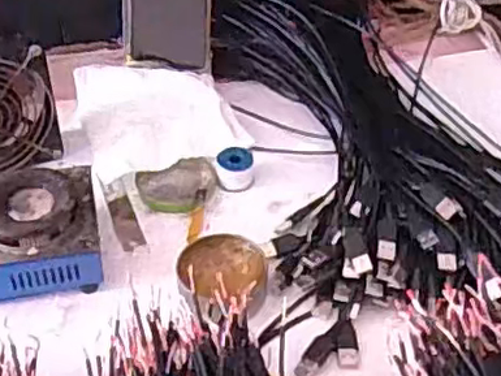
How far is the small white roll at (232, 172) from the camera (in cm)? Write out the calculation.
Endpoints: (234, 146), (234, 192)
Physical span ≈ 3.8 cm
Span in pixels = 192 − 146 = 46 px
Focal length ≈ 790 px
Distance = focal length × physical span ÷ span in pixels = 790 × 3.8 ÷ 46 = 65.3 cm
